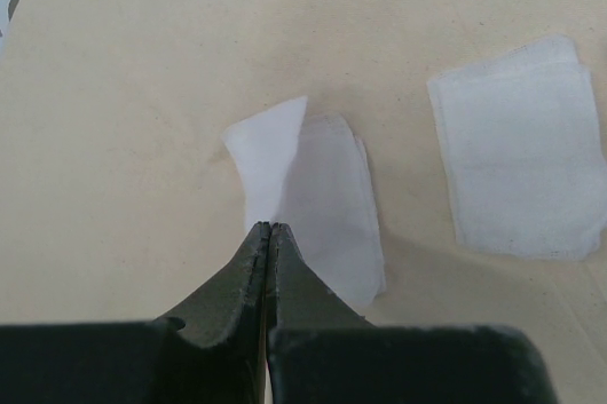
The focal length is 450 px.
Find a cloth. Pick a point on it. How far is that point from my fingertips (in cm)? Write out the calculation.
Where the fingertips would meet: at (273, 232), depth ≈ 14.8 cm
Cloth: at (531, 185), depth ≈ 15.2 cm
Forward = object depth - fingertip depth = 15.2 - 14.8 = 0.4 cm
Right of the fingertips ≈ 8.8 cm
Down from the fingertips ≈ -1.5 cm
Distance = sqrt(forward^2 + right^2 + down^2) = sqrt(0.4^2 + 8.8^2 + (-1.5)^2) = 8.9 cm
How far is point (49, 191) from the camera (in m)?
0.263
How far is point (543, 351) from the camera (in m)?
0.154
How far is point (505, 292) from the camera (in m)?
0.160
